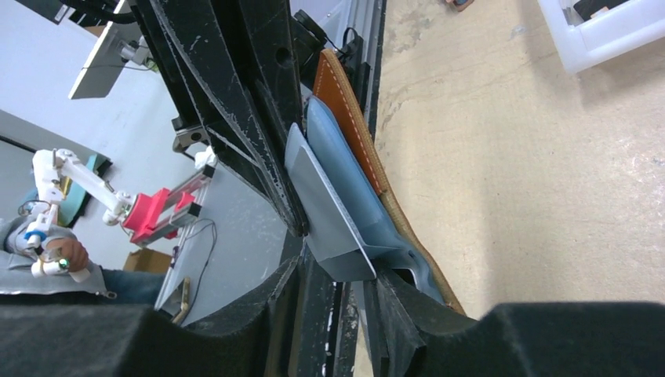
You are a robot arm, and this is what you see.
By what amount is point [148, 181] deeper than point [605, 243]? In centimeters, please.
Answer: 240.6
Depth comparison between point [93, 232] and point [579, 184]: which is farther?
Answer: point [93, 232]
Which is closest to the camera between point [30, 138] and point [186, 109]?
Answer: point [186, 109]
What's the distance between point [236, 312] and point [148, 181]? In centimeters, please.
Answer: 291.4
